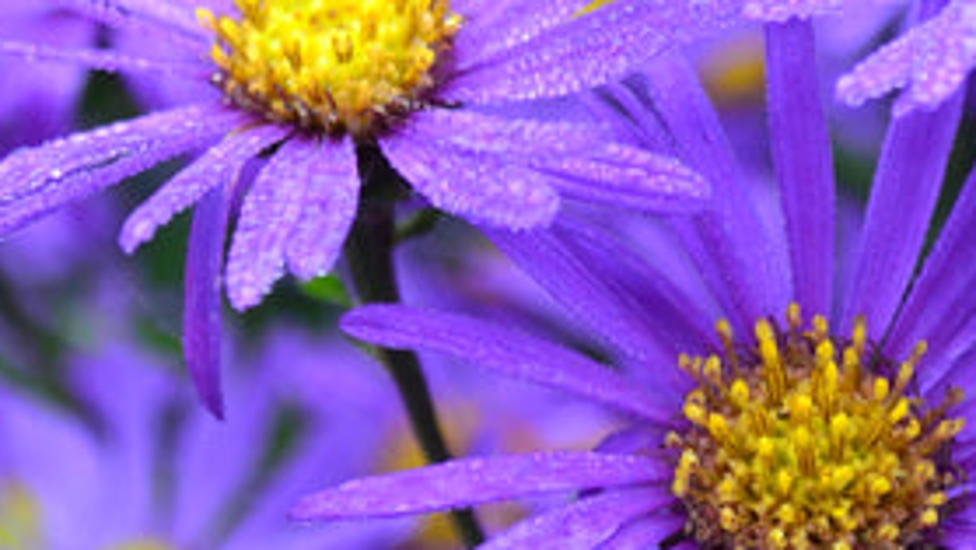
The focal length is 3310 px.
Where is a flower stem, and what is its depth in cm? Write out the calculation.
Location: (386, 292)
Edge pixels: (365, 162), (463, 544)
Span in pixels = sqrt((463 - 365)^2 + (544 - 162)^2) = 394 px
Physical span ≈ 1.9 cm
Depth = focal length * physical span / span in pixels = 3310 * 1.9 / 394 = 16.0 cm
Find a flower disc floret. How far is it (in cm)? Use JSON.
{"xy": [809, 460], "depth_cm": 15.5}
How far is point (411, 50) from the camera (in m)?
0.160
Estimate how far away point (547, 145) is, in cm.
14.0
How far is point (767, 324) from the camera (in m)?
0.156
